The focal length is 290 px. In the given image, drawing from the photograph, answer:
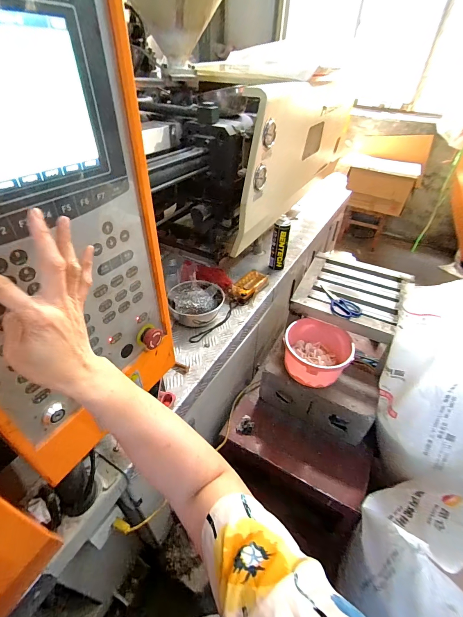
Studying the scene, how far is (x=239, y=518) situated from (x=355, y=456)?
0.811m

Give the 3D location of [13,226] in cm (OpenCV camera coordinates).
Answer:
(-20.8, -7.9, 28.1)

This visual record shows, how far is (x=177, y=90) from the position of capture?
3.027 feet

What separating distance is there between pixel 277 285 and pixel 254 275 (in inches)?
4.02

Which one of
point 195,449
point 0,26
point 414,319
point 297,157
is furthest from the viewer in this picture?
point 297,157

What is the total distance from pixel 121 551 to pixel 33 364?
42.57 inches

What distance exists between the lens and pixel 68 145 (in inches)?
11.91

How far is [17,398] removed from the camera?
350 millimetres

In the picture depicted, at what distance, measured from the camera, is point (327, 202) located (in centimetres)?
172.6

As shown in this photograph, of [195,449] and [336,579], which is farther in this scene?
[336,579]

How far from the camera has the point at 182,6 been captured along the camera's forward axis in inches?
30.53

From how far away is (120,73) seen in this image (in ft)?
1.034

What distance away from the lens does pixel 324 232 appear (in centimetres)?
160.0

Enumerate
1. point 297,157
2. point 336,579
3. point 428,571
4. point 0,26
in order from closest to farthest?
1. point 0,26
2. point 428,571
3. point 336,579
4. point 297,157

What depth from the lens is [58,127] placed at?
0.953 ft

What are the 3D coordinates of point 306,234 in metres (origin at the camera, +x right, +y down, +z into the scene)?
(0.354, -0.347, 1.388)

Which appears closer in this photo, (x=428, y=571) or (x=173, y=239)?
(x=428, y=571)

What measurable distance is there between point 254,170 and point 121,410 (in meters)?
0.748

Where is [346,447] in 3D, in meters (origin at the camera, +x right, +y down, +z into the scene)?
(0.376, 0.455, 0.966)

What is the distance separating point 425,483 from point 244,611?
857 mm

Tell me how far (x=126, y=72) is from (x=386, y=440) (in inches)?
42.56

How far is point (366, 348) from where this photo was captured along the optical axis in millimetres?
1363

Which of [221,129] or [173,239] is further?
[173,239]
